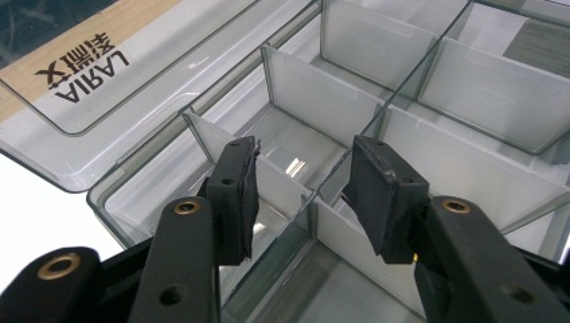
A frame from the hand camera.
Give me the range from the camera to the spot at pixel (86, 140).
0.172 m.
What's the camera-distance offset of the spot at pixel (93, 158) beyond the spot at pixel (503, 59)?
0.045 m.
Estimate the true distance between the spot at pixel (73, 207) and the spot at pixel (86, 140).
0.044 m.
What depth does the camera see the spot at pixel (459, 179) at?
0.116 m.
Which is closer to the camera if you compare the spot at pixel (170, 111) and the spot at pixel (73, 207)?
The spot at pixel (73, 207).
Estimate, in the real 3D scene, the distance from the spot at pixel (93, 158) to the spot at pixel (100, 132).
0.018 m.
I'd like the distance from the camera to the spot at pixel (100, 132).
0.174 m.
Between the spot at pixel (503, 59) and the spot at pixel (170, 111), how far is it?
0.171 m.
